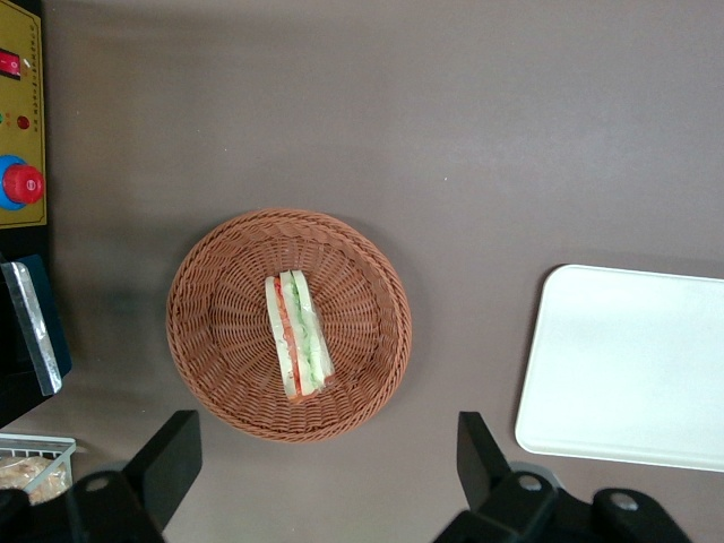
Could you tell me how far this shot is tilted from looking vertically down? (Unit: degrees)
12°
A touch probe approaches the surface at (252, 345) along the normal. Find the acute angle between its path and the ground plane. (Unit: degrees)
89°
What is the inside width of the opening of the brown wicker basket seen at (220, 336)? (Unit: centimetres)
27.4 cm
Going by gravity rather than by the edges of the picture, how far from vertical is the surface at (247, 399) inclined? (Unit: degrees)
36°
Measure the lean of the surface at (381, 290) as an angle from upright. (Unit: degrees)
29°
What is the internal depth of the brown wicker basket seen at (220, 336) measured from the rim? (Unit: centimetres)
4.7 cm
